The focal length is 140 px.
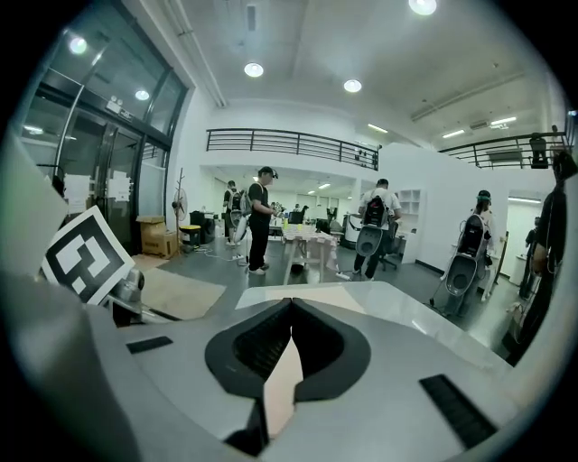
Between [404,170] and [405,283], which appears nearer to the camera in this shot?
[405,283]

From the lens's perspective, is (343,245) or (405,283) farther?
(343,245)

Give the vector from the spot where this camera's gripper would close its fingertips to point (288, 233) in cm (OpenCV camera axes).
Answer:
(-2.9, -3.9, 145.2)

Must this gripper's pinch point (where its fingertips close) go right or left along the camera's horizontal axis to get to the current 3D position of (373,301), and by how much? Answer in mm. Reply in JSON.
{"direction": "right", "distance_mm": 305}

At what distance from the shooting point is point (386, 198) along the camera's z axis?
177.1cm

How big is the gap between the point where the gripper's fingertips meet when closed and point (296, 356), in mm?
169

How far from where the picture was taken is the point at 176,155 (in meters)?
2.523

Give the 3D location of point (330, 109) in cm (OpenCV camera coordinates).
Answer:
(146.0, -456.3, 392.2)

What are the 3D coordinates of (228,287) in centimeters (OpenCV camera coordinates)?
(-81.7, 72.2, 160.5)

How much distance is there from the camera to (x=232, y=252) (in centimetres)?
288.9

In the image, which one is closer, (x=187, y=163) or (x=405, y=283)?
(x=405, y=283)

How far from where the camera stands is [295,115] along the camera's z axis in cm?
385.5

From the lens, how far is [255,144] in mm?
3793

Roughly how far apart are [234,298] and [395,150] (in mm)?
5533

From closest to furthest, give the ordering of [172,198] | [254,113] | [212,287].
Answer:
[212,287], [172,198], [254,113]

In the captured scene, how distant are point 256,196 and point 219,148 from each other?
11.887 feet

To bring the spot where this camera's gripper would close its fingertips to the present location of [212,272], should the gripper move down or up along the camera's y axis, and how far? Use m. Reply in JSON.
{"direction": "down", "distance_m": 0.576}

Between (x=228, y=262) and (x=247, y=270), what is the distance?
0.514 m

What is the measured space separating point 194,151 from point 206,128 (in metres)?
1.120

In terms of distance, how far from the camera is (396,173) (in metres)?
3.363

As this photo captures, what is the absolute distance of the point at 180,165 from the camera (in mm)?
2740

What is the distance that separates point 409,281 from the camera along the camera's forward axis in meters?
1.903

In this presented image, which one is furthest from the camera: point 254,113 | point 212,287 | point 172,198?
point 254,113

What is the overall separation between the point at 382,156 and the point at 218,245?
5.966 meters

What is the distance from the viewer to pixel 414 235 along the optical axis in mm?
2654

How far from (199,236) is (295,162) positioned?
3445 millimetres

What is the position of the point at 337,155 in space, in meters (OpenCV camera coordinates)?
(1.581, -2.656, 4.213)
